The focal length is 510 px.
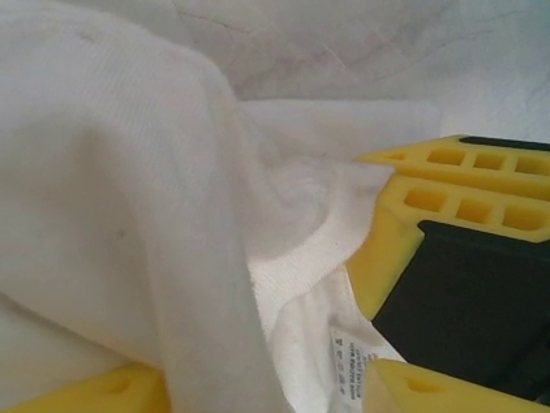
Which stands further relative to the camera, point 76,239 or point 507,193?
point 507,193

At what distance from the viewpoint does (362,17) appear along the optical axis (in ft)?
0.651

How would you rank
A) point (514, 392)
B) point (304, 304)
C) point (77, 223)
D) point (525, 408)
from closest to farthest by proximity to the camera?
point (525, 408) → point (77, 223) → point (514, 392) → point (304, 304)

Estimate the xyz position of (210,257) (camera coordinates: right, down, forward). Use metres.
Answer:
(-0.010, 0.008, 0.082)

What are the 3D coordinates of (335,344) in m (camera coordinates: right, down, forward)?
(0.023, 0.052, 0.196)

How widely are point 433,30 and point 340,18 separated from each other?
69 mm

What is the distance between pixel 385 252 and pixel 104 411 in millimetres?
77

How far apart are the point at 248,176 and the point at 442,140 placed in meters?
0.066

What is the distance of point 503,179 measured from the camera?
135 millimetres

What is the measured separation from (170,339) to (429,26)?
0.204 meters

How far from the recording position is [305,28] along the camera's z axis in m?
0.178

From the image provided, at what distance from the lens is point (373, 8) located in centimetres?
20.2

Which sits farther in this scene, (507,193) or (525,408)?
(507,193)

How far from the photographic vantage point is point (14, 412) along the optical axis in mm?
71

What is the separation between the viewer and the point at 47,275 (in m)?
0.100

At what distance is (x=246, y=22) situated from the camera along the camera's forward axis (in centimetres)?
15.9

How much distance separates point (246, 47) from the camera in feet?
0.529

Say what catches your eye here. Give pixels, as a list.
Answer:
- label [347,358]
